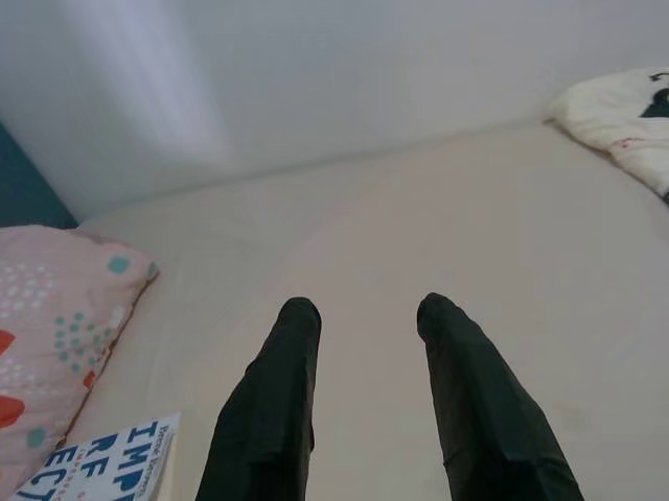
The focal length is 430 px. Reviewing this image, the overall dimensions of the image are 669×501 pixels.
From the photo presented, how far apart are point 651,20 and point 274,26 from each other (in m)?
0.796

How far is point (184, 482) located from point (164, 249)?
1.706 feet

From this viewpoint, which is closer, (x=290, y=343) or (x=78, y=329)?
(x=290, y=343)

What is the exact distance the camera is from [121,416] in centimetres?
60.9

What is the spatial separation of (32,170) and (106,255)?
421 millimetres

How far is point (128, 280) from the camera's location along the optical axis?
778 mm

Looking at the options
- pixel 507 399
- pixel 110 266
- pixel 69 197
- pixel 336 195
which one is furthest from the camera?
pixel 69 197

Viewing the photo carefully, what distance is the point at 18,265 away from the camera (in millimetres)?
692

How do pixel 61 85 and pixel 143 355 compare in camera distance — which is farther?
pixel 61 85

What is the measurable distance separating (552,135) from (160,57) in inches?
34.29

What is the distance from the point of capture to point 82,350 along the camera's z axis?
66.0 cm

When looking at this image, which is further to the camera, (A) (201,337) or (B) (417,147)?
(B) (417,147)

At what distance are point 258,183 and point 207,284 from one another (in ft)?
1.126

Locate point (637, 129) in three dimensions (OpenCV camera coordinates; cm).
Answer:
(56.8, -22.9, 80.0)

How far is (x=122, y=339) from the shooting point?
734 millimetres

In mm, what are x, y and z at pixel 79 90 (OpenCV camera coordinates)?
(-571, -358, 944)

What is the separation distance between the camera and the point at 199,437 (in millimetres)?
555

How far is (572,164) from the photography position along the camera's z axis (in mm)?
837

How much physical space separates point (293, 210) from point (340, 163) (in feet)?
0.667

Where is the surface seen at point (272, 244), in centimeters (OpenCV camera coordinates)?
(-12.7, -1.1, 83.9)

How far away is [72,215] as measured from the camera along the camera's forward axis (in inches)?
43.91

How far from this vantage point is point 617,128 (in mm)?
824

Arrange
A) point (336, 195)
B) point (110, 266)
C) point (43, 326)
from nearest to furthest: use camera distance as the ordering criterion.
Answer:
point (43, 326) → point (110, 266) → point (336, 195)
